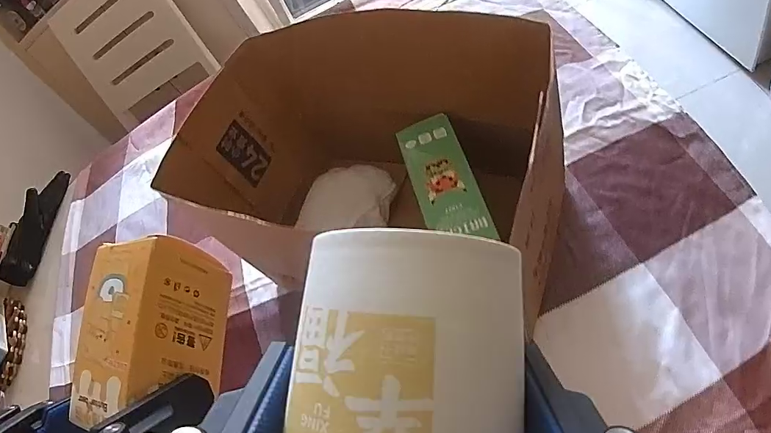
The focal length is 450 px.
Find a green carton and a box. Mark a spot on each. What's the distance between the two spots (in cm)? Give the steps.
Green carton: at (445, 184), depth ≈ 29.3 cm
Box: at (159, 297), depth ≈ 14.8 cm
Gap across the image ≈ 12.9 cm
Depth gap = 29.3 − 14.8 = 14.5 cm
Distance = √(gap across the image² + depth gap²) = √(12.9² + 14.5²) = 19.4 cm
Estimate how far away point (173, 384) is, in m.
0.14
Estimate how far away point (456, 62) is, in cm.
28.1
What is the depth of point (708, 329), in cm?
26.2
